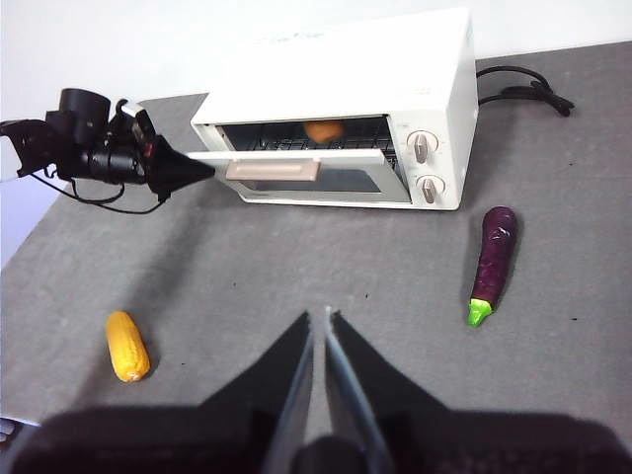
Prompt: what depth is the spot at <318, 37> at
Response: 26.1 in.

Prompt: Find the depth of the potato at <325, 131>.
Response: 23.7 in, roughly.

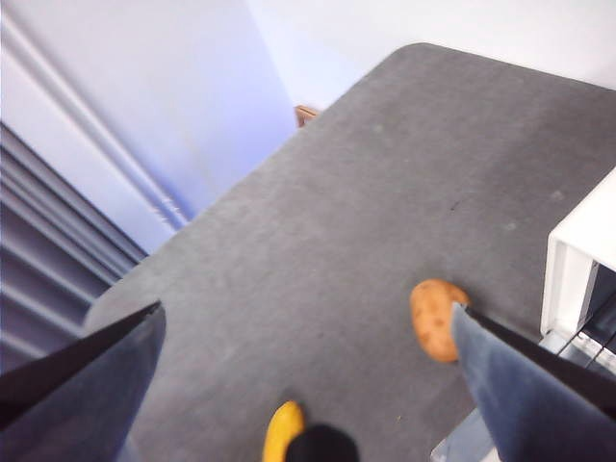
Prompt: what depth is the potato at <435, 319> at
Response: 17.2 in.

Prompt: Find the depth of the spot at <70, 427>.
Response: 3.4 in, roughly.

